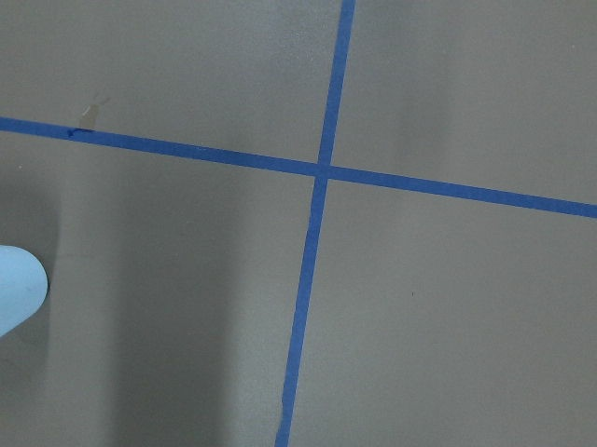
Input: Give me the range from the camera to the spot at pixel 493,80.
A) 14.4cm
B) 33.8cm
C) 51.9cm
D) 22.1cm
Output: B) 33.8cm
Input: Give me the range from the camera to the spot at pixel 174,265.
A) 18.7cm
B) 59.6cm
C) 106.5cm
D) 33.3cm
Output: D) 33.3cm
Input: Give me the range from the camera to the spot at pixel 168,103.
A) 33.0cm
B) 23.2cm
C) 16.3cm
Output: A) 33.0cm
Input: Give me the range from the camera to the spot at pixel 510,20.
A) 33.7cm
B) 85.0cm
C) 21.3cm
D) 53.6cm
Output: A) 33.7cm
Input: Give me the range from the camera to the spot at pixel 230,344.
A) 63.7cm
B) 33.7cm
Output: B) 33.7cm
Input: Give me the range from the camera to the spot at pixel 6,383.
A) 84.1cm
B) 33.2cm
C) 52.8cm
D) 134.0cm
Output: B) 33.2cm
